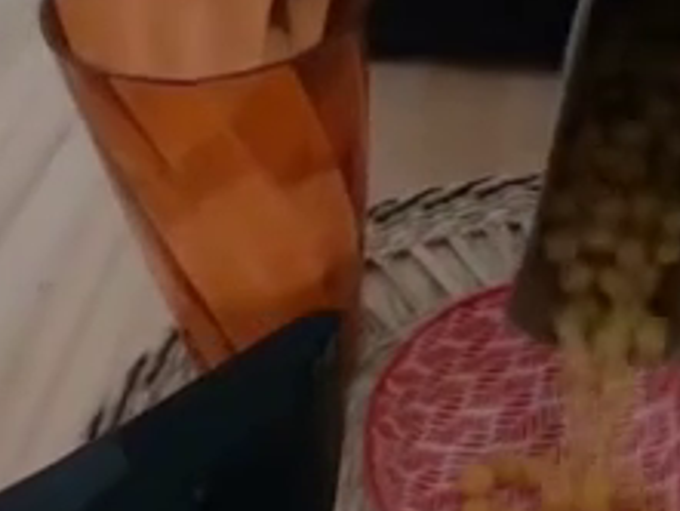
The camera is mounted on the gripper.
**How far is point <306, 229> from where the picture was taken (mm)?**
299 mm

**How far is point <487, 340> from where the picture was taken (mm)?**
321 mm

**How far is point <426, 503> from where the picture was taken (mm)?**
287 mm

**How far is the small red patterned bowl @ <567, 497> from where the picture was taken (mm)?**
279 mm

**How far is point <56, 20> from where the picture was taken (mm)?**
279 mm

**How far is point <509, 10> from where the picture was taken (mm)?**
488 mm

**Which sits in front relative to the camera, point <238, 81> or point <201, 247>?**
point <238, 81>

